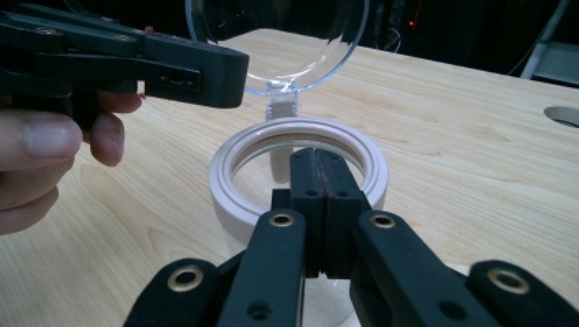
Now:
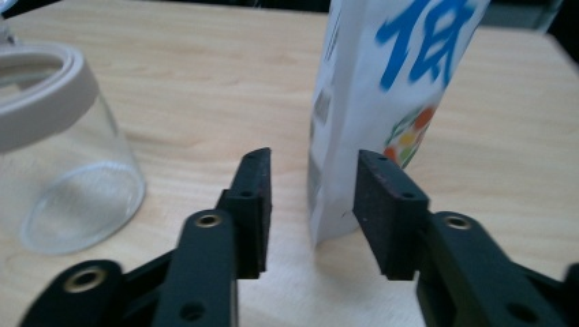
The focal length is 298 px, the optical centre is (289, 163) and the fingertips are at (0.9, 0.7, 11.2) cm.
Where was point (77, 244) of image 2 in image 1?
out of view
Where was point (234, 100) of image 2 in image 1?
[441, 176]
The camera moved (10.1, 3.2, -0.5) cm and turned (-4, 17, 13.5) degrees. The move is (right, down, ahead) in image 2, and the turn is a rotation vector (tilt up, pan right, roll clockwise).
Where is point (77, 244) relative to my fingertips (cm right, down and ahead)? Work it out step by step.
In image 1: out of view, so can't triangulate
Estimated depth ≈ 16.7 cm
Right of the camera = (x - centre x) · depth / focal length = (77 - 289) · 16.7 / 298 = -11.9 cm
Down from the camera = (y - centre y) · depth / focal length = (244 - 163) · 16.7 / 298 = 4.5 cm
Offset = (right, down, depth) - fingertips = (-11.9, 4.5, 16.7) - (0.9, 0.7, 11.2) = (-12.8, 3.8, 5.5) cm
Between the fingers? no
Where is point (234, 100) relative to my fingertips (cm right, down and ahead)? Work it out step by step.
In image 1: (441, 176)
Lens distortion: small
With the camera's turn undone = (441, 176) rotated by (4, -17, -13.5) degrees = (339, 132)
Parallax in x = 339 - 234 = 105 px
Pixels from centre = 339 - 289 = 50 px
Depth = (focal length · move right - pixels from centre · move ahead) / parallax = (298 · 10.1 - 50 · (-0.5)) / 105 = (3009.8 - (-25)) / 105 = 3034.8 / 105 = 28.9 cm
Right of the camera = (x - centre x) · depth / focal length = (234 - 289) · 28.9 / 298 = -5.3 cm
Down from the camera = (y - centre y) · depth / focal length = (100 - 163) · 28.9 / 298 = -6.1 cm
Offset = (right, down, depth) - fingertips = (-5.3, -6.1, 28.9) - (0.9, 0.7, 11.2) = (-6.2, -6.8, 17.7) cm
Between the fingers? no
